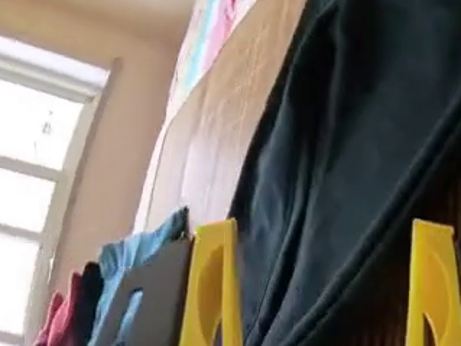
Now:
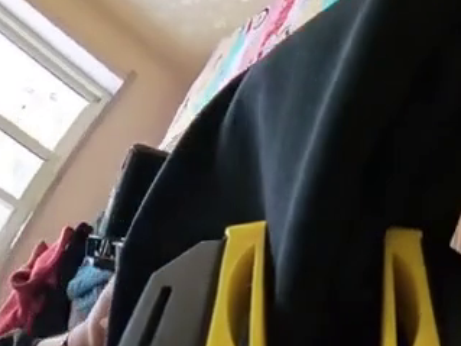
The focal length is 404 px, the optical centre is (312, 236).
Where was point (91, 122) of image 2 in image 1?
[90, 126]
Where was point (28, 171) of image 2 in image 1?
[42, 200]
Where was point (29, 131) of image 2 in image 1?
[30, 158]
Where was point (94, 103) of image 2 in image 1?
[88, 104]
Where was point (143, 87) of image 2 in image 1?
[133, 69]
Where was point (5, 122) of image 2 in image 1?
[3, 158]
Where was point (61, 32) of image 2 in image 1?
[28, 46]
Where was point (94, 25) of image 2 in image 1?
[60, 25]
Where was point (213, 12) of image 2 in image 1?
out of view
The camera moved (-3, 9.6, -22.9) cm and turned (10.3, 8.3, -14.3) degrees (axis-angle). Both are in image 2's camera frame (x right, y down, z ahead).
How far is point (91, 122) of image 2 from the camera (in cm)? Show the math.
Match in image 1: (90, 126)
Lens distortion: too large to triangulate
Depth by eye ≈ 187.6 cm
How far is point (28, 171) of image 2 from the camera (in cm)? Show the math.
Match in image 1: (42, 200)
Lens distortion: too large to triangulate
Depth by eye ≈ 177.2 cm
